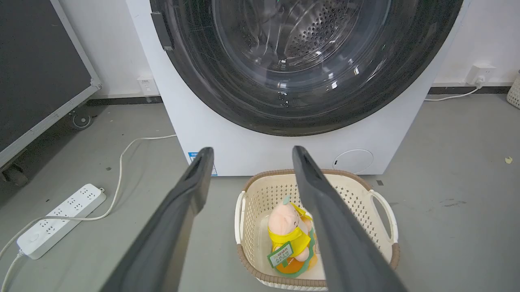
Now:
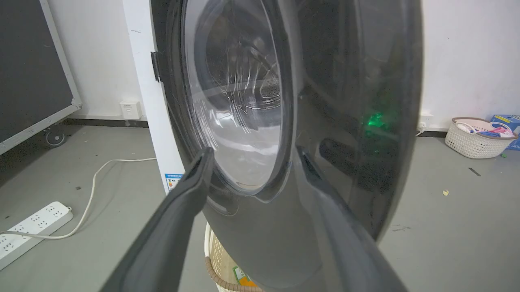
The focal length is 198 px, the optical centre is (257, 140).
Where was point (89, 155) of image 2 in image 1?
[116, 135]
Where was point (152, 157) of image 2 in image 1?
[173, 134]
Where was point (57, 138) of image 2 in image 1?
[83, 120]
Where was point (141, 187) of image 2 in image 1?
[167, 165]
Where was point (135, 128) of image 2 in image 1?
[156, 104]
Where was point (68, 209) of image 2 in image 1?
[100, 190]
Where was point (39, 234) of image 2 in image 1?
[76, 216]
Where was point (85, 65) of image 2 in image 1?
[97, 41]
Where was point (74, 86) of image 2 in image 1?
[90, 65]
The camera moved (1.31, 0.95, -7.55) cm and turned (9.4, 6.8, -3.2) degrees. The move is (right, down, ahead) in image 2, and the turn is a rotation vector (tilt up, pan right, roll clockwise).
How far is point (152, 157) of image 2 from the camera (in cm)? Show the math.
Same point in image 1: (173, 134)
Lens distortion: small
Corrected for the turn = (173, 134) rotated by (-9.4, -6.8, 3.2) degrees = (143, 162)
Shift in x = 143 - 152 = -9 px, too small to triangulate
Estimated depth: about 90.7 cm
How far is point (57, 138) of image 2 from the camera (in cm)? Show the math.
Same point in image 1: (83, 120)
Lens distortion: too large to triangulate
Estimated depth: about 94.3 cm
